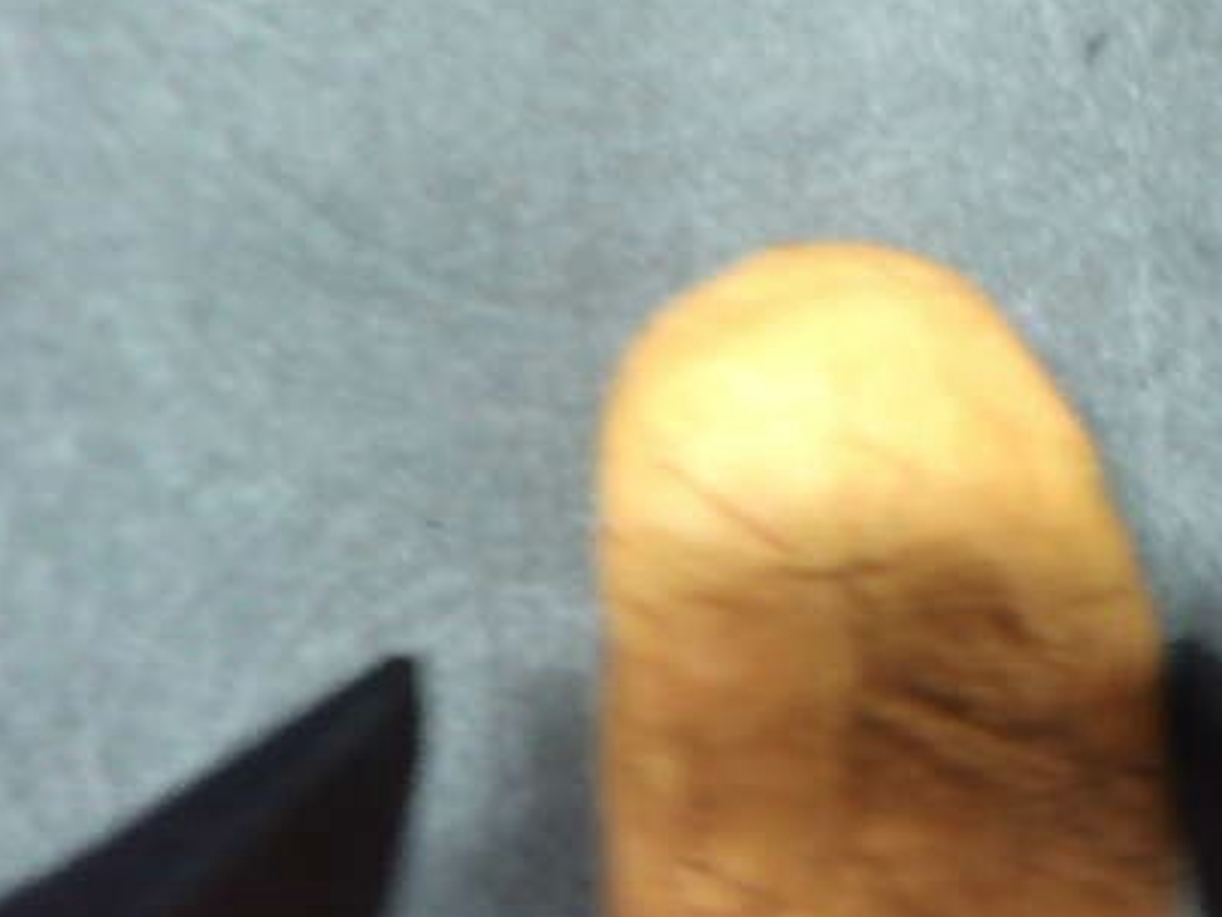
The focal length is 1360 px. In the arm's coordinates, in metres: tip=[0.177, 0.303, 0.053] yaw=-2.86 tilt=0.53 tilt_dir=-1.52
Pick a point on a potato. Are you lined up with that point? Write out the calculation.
Potato: pixel (869, 676)
Going straight down, the gripper lands at: (800, 695)
Offset right in the picture: about 0.004 m
Offset up in the picture: about 0.003 m
Picture right, in the arm's axes = (cos(yaw), sin(yaw)) = (cos(-2.86), sin(-2.86)) = (-0.961, -0.278)
Picture up, in the arm's axes = (-sin(yaw), cos(yaw)) = (0.278, -0.961)
Move = offset right * picture right + offset up * picture up = 0.004 * (-0.961, -0.278) + 0.003 * (0.278, -0.961) = (-0.003, -0.004) m
New position = tip + move = (0.177, 0.303) + (-0.003, -0.004) = (0.174, 0.299) m
Length of the move = sqrt((-0.003)^2 + (-0.004)^2) = 0.005 m
Lined up (within 0.02 m)? 0.005 < 0.02, so yes
